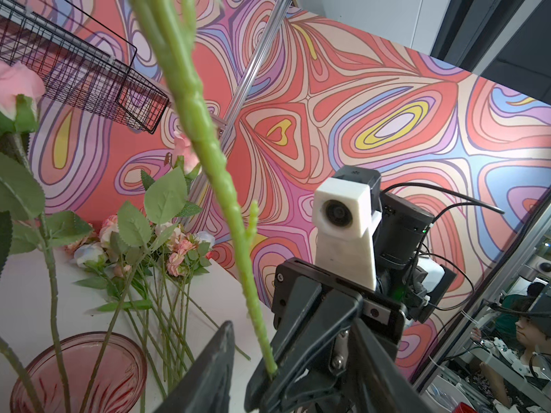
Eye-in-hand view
Checking: how far is the spot at (504, 311) from the spot at (240, 193)? Measure in centimetres. No need to be exact. Reply in plain English. The Euclidean distance from the spot at (504, 311) to the spot at (240, 193) measures 90 centimeters.
How much farther off is the spot at (334, 36) than the spot at (504, 311)? Measure in centimetres. No need to be exact. Reply in plain English. The distance from the camera to the spot at (334, 36) exceeds that to the spot at (504, 311) by 20 centimeters.
Looking at this photo, what's the depth of the spot at (471, 295)? Measure in centimetres. No need to be exact. Reply in plain English. The distance between the camera and the spot at (471, 295) comes out to 64 centimeters.
How far is the spot at (471, 295) to the spot at (544, 244)? Measure in centimetres. No need to be exact. Reply in plain English. In the real scene, the spot at (471, 295) and the spot at (544, 244) are separated by 22 centimeters, point to point.
Please report the distance between the lens and the spot at (225, 349). Measure in centimetres. No need to be exact. Reply in plain English. The spot at (225, 349) is at a depth of 8 centimeters.
between the spot at (544, 244) and the spot at (240, 193) which is further from camera
Reply in plain English. Between the spot at (240, 193) and the spot at (544, 244), the one that lies farther from the camera is the spot at (240, 193).
